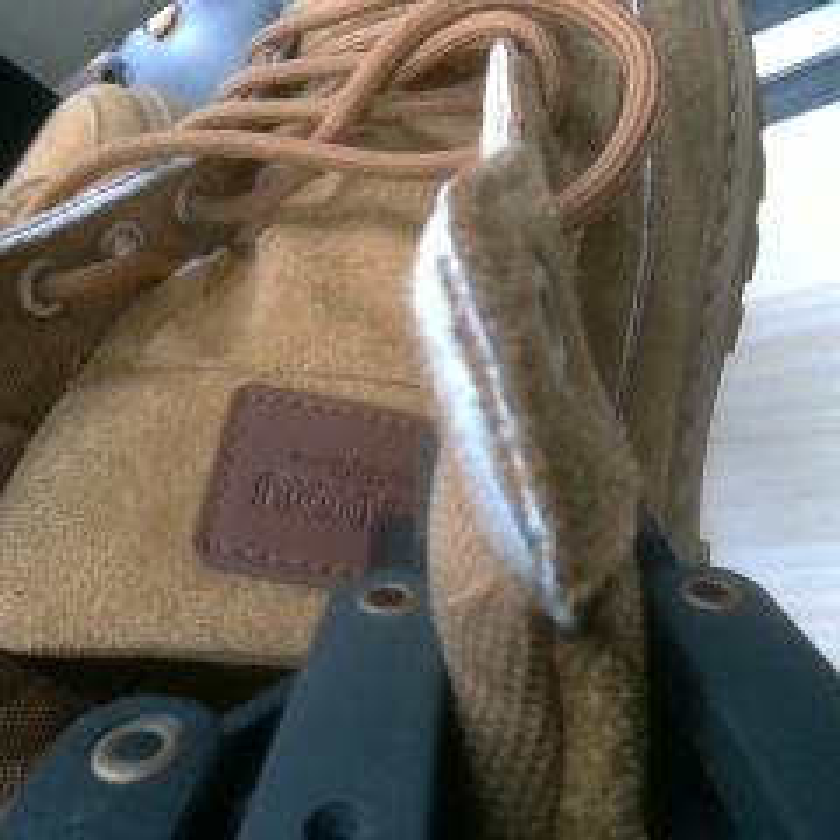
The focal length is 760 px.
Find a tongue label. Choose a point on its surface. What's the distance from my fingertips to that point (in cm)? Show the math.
Where the fingertips would meet: at (492, 464), depth ≈ 11.2 cm
Tongue label: at (306, 488), depth ≈ 11.4 cm
Ahead = object depth - fingertip depth = 11.4 - 11.2 = 0.2 cm
Right of the fingertips ≈ -2.8 cm
Down from the fingertips ≈ 0.4 cm
Straight-line distance = √(ahead² + right² + down²) = √(0.2² + (-2.8)² + 0.4²) = 2.8 cm
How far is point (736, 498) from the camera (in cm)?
34.8
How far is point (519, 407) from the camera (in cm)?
6.8
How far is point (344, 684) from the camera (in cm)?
6.4
